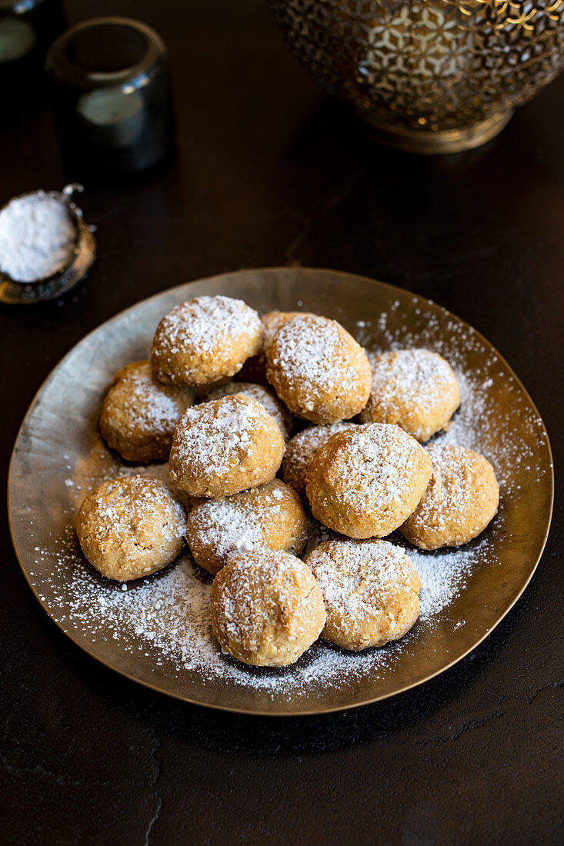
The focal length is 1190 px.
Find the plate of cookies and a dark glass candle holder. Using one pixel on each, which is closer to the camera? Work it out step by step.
Plate of cookies: at (279, 492), depth ≈ 49.8 cm
Dark glass candle holder: at (110, 95), depth ≈ 62.1 cm
Depths: 49.8 < 62.1
Closer: plate of cookies
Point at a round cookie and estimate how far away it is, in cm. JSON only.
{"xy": [368, 480], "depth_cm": 47.6}
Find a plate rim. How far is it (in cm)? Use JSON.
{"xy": [282, 713], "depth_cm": 44.6}
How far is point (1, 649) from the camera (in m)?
0.50
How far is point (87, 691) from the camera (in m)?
0.49
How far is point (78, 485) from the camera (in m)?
0.53
